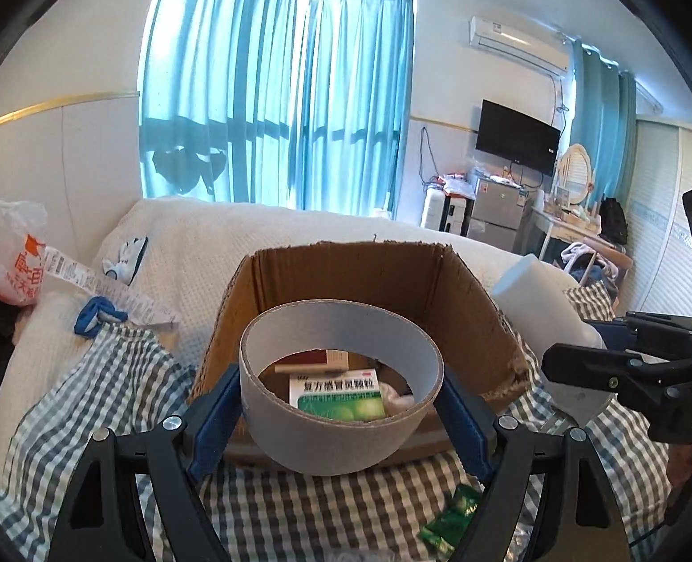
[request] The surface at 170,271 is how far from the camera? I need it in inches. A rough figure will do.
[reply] Roughly 18 inches
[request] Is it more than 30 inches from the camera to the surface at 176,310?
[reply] No
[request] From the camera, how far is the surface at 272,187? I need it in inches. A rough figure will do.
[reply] Roughly 75 inches
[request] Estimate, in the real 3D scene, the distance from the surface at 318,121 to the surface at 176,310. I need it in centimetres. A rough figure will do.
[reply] Roughly 209 centimetres
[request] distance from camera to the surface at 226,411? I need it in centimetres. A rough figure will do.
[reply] Roughly 8 centimetres
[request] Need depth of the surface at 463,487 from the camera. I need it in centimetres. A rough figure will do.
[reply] Roughly 21 centimetres
